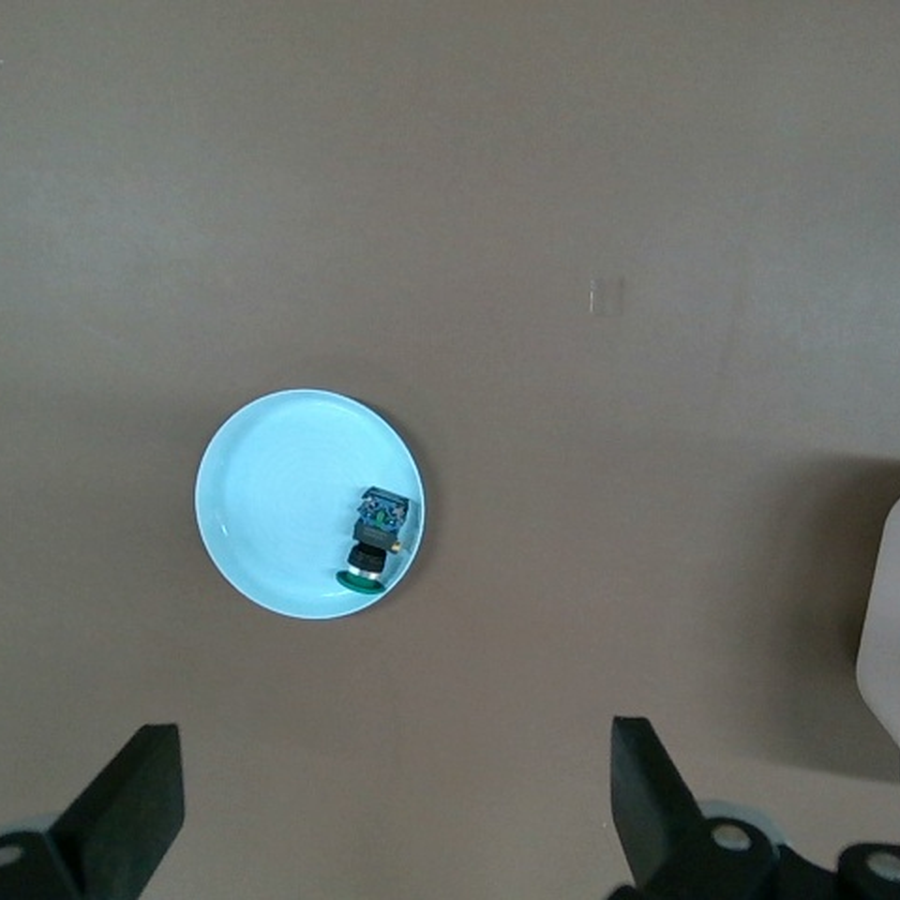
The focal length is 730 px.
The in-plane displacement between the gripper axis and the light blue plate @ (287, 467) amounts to 11.9 cm left and 1.7 cm up.
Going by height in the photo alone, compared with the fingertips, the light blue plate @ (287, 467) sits higher.
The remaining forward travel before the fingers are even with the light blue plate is 42.7 cm.
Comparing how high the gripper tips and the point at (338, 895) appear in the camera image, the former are higher.
